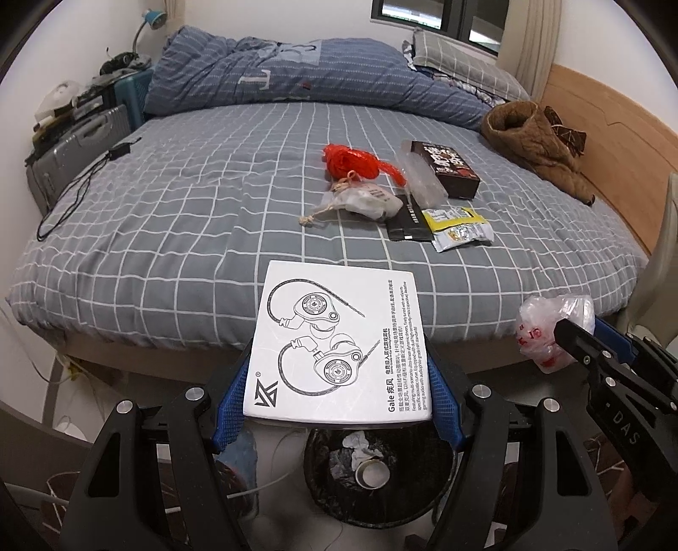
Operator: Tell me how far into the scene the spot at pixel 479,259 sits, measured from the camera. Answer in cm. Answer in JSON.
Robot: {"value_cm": 31}
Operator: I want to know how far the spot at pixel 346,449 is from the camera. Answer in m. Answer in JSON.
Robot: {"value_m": 0.57}
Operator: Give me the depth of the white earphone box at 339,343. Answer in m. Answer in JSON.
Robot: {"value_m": 0.10}
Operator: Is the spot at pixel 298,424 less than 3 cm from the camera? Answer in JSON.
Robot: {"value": false}
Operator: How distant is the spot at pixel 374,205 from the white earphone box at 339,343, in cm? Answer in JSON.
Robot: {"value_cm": 25}
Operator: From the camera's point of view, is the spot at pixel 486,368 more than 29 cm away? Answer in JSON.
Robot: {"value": true}
